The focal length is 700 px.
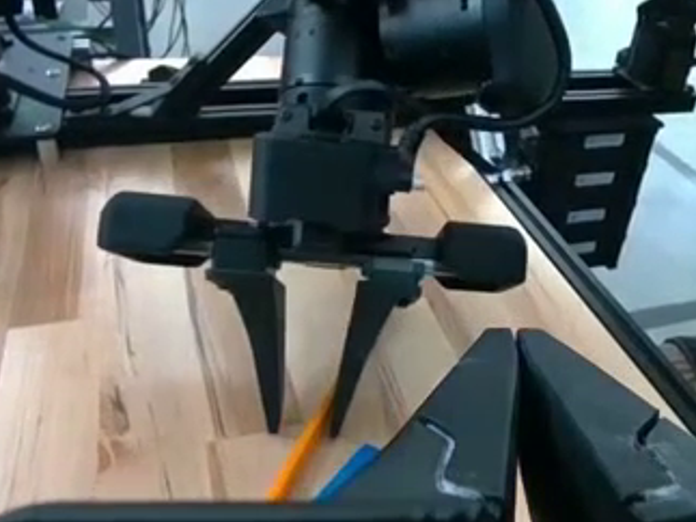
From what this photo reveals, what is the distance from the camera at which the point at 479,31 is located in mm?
287

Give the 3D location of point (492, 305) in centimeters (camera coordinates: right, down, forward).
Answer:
(8.8, 2.7, 41.8)

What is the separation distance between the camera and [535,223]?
49.5 centimetres

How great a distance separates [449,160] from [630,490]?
1.729 feet

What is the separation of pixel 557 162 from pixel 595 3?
10.957 ft

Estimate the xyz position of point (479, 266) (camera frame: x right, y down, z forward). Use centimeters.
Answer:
(6.3, 0.2, 32.8)

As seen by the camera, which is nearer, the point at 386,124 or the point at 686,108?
the point at 386,124

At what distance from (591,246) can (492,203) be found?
0.861 ft

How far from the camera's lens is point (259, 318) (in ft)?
1.06

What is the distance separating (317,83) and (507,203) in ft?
0.81

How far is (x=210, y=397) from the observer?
1.170ft

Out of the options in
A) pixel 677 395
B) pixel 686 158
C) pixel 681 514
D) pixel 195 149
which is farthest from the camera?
pixel 686 158

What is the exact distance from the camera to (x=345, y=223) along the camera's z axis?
309 millimetres

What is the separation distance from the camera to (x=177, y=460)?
327 mm

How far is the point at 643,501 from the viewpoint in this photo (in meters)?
0.06

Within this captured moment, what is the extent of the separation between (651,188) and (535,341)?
2513 mm

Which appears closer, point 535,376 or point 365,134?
point 535,376

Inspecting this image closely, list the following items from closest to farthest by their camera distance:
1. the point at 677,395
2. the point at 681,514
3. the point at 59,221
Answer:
the point at 681,514, the point at 677,395, the point at 59,221

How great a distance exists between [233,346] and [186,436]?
62 millimetres

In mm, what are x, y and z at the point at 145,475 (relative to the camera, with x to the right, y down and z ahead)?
(-85, 92, 320)

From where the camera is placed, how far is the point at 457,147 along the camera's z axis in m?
0.59

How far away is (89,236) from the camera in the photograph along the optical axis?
1.539 feet
